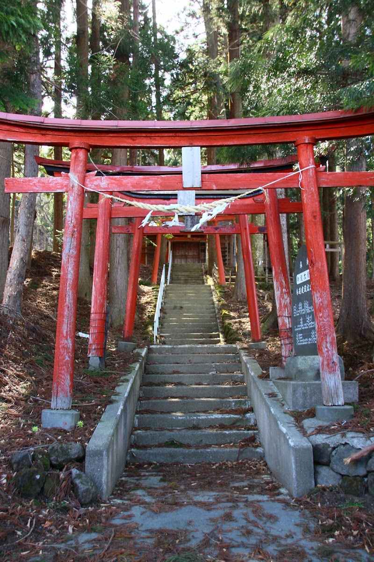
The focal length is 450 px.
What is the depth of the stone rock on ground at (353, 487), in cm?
418.4
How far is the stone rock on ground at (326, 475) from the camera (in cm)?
434.8
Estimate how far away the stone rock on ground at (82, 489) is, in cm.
416.8
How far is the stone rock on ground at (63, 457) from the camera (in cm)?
437.5
